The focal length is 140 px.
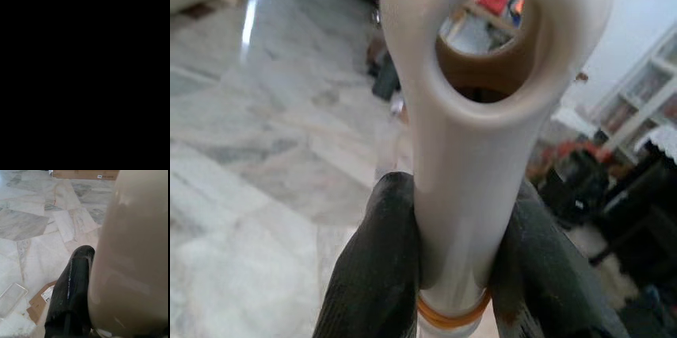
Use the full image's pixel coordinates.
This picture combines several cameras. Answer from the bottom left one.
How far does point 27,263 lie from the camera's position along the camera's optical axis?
0.872m

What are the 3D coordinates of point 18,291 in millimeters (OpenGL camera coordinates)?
(-353, -201, -767)

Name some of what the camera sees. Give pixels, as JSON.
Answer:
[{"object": "clear plastic scrap", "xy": [8, 299]}]

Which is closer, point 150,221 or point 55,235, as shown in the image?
point 150,221

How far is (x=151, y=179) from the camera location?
0.061 metres

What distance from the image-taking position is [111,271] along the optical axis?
78 millimetres

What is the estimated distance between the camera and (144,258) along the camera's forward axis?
0.224 ft

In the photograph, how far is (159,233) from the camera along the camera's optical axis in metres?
0.064

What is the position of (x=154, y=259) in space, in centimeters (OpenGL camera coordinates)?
(3.3, -0.2, -6.7)

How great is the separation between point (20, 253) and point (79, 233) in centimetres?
42.5

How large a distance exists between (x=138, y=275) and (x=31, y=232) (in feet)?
3.406

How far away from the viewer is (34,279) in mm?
816

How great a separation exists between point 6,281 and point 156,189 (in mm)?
885

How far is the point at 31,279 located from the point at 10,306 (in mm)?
164

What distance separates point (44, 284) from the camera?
801 mm

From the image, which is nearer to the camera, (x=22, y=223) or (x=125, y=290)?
(x=125, y=290)

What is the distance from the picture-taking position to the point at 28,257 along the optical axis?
0.895m

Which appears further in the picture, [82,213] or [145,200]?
[82,213]
